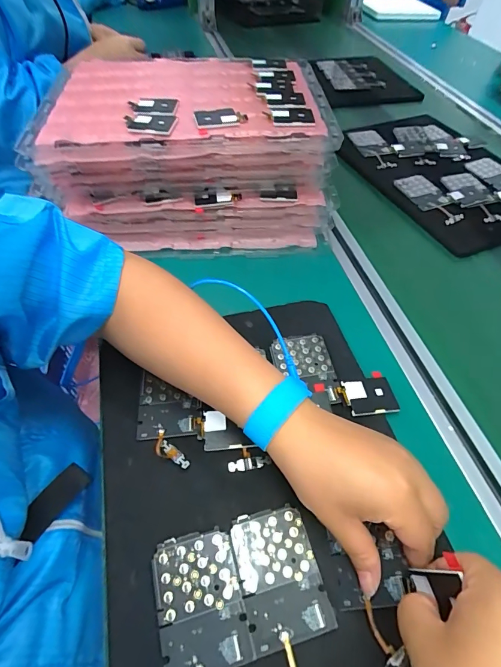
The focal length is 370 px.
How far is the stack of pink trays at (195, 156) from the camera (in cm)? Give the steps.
Edge pixels: (16, 150), (337, 146)
True size ≈ 43.1 cm
Size in the image = √((337 - 16)² + (150 - 146)²) = 321 px
Depth = focal length × true size / size in the image = 370 × 43.1 / 321 = 49.7 cm
